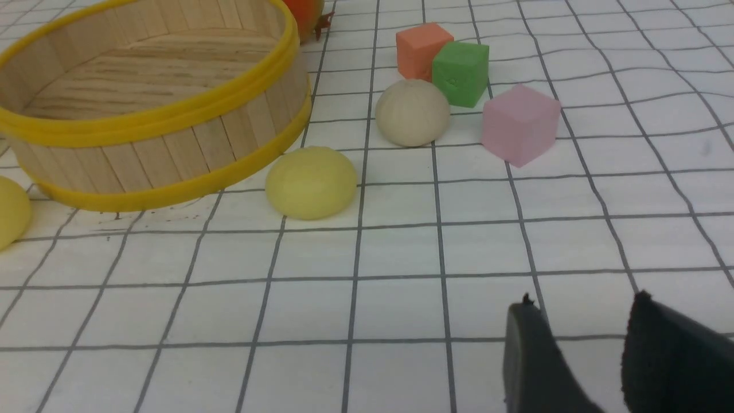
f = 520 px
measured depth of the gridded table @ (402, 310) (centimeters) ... 27.1
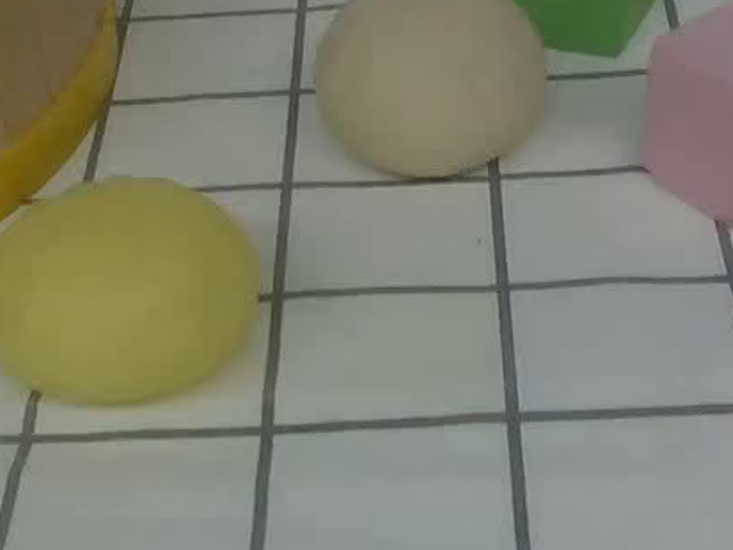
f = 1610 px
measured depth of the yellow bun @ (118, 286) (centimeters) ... 31.5
